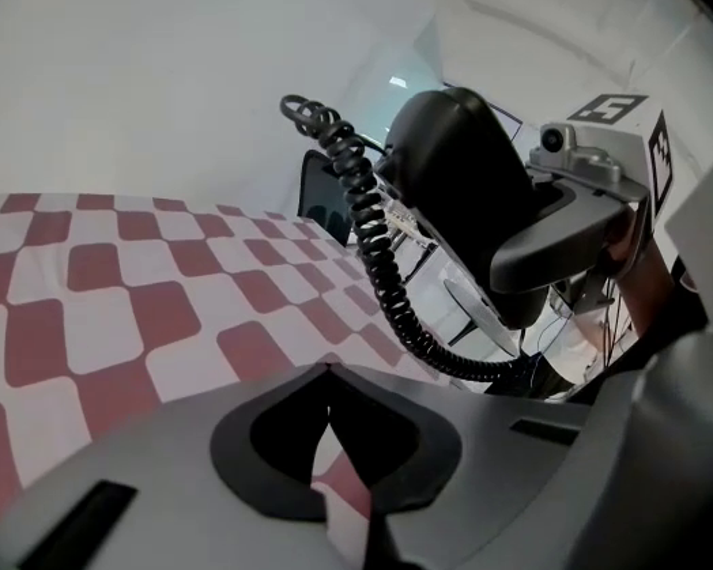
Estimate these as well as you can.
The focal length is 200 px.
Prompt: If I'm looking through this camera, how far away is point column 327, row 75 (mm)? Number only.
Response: 764

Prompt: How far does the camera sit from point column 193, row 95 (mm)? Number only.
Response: 430

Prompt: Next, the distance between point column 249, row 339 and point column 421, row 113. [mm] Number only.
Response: 250

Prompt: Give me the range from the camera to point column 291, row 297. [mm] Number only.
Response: 318

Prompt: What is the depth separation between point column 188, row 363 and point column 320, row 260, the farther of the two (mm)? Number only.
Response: 327

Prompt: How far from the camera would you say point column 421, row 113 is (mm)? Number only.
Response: 66

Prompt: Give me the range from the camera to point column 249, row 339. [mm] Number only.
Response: 215

